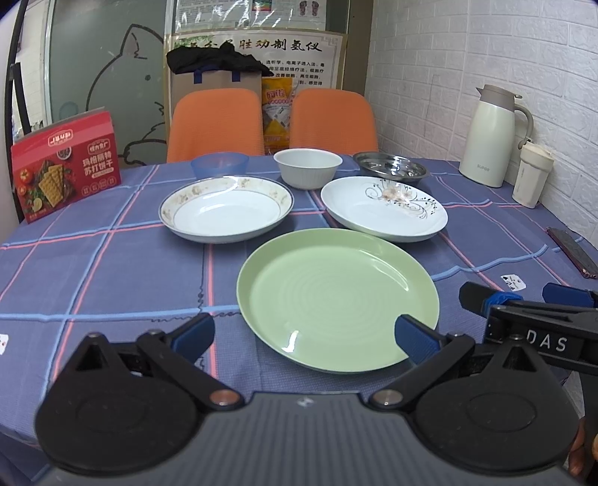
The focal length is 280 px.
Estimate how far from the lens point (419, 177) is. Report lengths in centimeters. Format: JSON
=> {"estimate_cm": 41.5}
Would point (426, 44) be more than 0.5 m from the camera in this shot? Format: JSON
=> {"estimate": true}
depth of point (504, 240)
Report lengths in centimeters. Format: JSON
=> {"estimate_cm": 34.9}
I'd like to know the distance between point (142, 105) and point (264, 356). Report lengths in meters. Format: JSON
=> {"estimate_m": 1.532}
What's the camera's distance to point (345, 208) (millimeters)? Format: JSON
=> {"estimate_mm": 380}
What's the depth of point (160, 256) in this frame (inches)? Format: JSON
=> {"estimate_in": 10.7}
